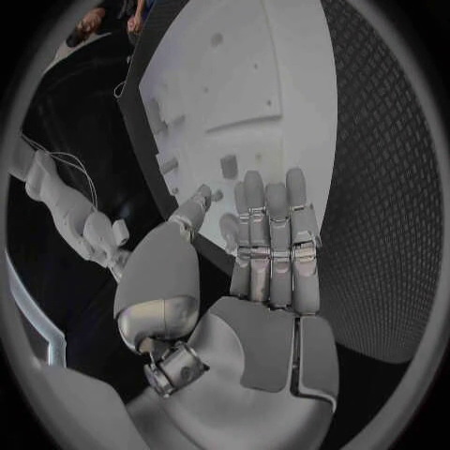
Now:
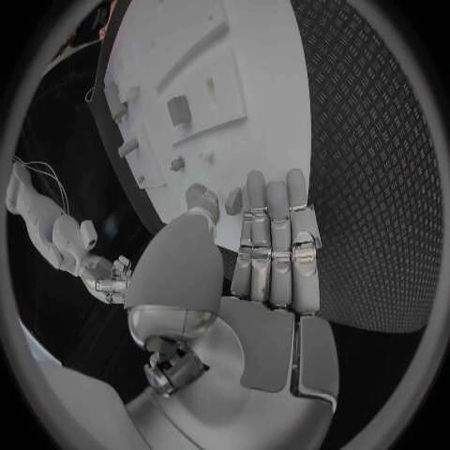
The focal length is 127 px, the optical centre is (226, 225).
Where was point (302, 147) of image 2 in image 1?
[317, 218]
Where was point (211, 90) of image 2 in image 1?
[258, 160]
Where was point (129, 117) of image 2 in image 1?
[169, 135]
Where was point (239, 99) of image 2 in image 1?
[279, 177]
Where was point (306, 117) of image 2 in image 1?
[323, 201]
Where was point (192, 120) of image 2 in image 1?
[238, 173]
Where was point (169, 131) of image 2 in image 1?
[212, 168]
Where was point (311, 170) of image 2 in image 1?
[321, 231]
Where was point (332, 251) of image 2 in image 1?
[329, 285]
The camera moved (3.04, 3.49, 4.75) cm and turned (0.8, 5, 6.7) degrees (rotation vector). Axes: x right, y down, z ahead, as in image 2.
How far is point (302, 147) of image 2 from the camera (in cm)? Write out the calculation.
Same point in image 1: (317, 218)
Lens distortion: too large to triangulate
Depth ≈ 8.4 cm
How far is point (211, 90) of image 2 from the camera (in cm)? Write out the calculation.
Same point in image 1: (258, 160)
Lens distortion: too large to triangulate
Depth ≈ 8.5 cm
